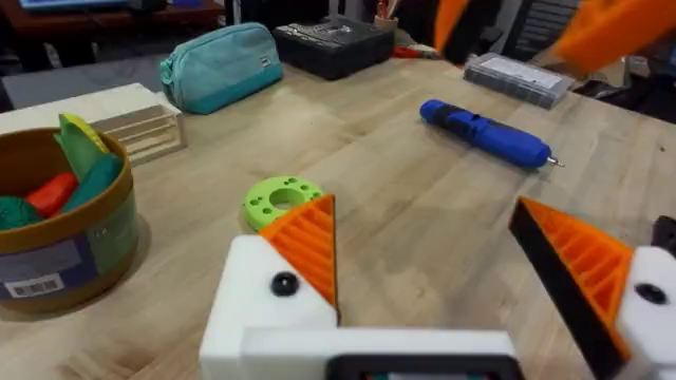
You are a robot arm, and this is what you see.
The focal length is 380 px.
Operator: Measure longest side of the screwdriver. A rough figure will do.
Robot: I'd put the screwdriver at 23 cm.
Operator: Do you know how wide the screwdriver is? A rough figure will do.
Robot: My estimate is 4 cm.
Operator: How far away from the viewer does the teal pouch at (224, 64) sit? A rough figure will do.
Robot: Depth: 60 cm.
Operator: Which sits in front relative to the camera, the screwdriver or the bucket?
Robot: The bucket, by the look of it.
